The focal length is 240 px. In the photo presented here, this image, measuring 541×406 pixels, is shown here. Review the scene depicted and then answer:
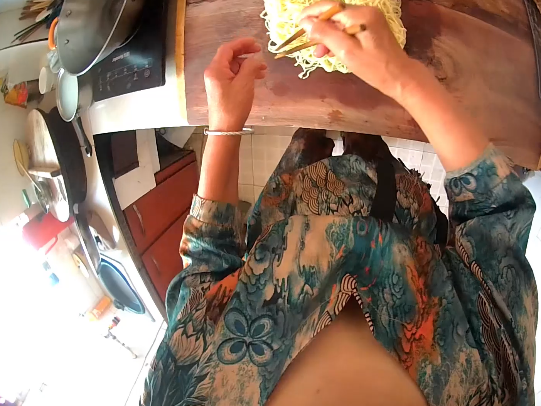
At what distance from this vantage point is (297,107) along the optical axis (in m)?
0.391

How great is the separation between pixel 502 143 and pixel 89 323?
1885 mm

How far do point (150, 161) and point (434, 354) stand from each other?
1146 mm

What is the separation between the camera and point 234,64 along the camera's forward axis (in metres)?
0.272

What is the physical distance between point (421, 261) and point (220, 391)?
0.677ft

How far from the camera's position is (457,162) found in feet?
0.585

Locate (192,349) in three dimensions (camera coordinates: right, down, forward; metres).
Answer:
(-0.068, 0.123, 0.165)

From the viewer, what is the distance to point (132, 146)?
843mm

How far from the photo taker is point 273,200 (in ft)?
1.211

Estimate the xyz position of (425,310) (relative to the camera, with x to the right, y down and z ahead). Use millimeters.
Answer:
(120, 87, 144)

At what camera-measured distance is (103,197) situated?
72.4 cm

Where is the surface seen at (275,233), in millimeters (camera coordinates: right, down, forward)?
(5, 33, 254)

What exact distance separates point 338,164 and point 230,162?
16.7 centimetres

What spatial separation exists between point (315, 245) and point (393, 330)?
0.370ft

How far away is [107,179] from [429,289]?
963 mm

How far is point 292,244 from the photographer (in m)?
0.241

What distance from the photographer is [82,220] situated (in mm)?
780

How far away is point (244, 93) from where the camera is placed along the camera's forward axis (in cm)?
25.0
